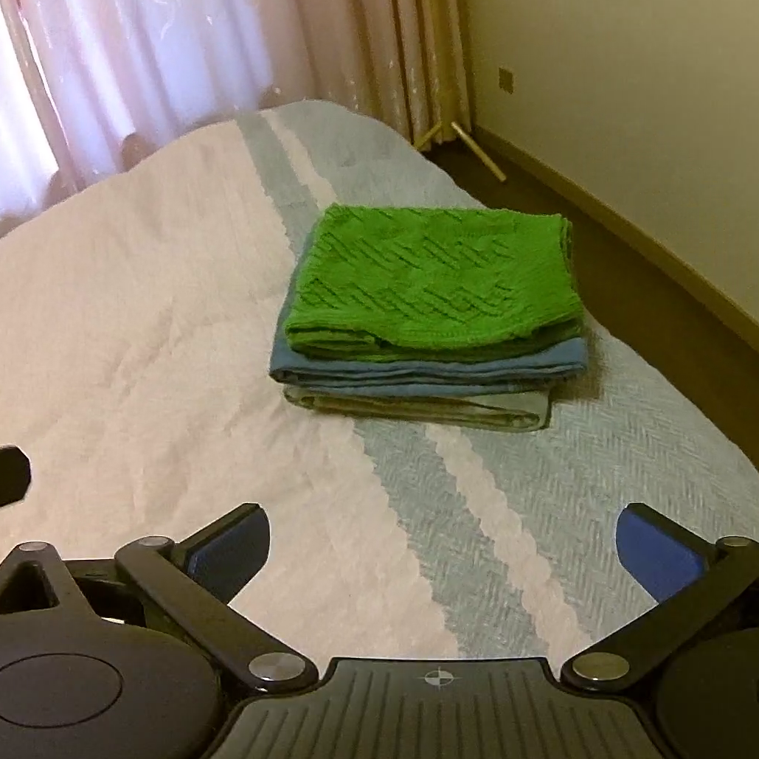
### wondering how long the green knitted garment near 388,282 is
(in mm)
276 mm.

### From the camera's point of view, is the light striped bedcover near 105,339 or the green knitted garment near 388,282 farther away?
The light striped bedcover.

